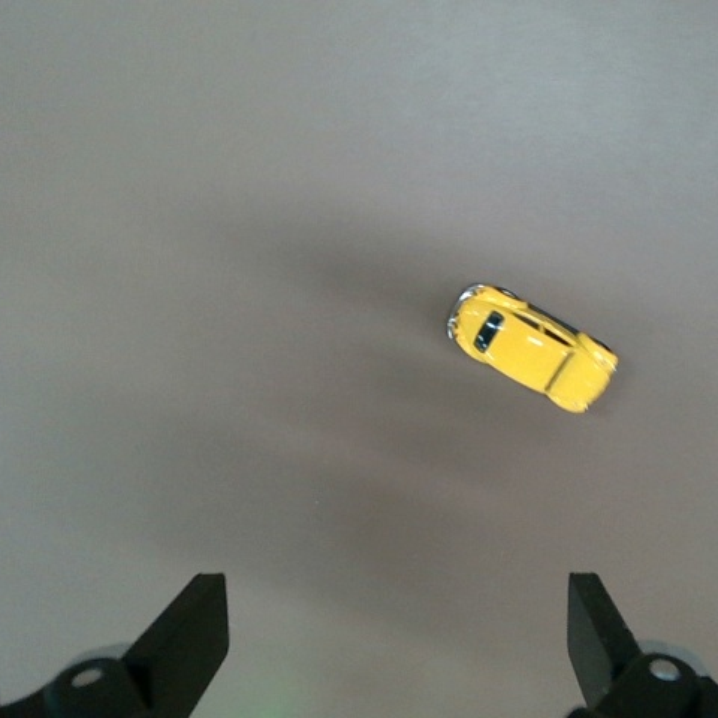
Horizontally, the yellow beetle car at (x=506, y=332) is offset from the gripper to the right.
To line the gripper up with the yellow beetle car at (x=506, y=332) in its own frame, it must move 6.5 cm up.
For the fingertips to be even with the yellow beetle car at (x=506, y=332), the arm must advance 19.1 cm.
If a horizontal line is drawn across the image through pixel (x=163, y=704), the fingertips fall above it.
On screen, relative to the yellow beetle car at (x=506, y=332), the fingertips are lower.
